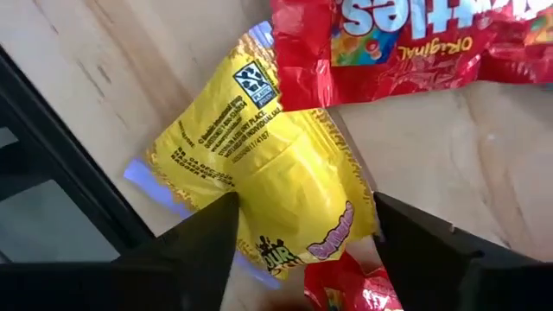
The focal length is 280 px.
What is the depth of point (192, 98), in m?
0.098
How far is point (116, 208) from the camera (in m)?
0.114
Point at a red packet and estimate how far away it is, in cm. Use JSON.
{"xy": [389, 43], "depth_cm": 7.4}
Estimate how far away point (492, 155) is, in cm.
9.8
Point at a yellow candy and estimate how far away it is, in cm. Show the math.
Position in the image: (276, 174)
Opposite edges: (203, 89), (318, 262)
Span in the image = √((318 - 203)² + (262 - 89)²) = 208 px
Actual span ≈ 6.5 cm
Depth = focal length × actual span / span in the image = 280 × 6.5 / 208 = 8.8 cm
